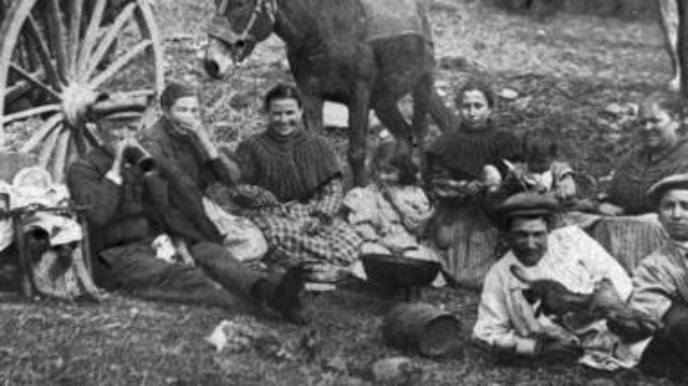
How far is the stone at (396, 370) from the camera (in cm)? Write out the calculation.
Edges: (371, 371), (415, 371)
Physical size ≈ 15.3 cm
Size in pixels = 415 - 371 = 44 px
Focal length ≈ 1020 px
Distance from the camera = focal length × physical size / size in pixels = 1020 × 15.3 / 44 = 354.7 cm
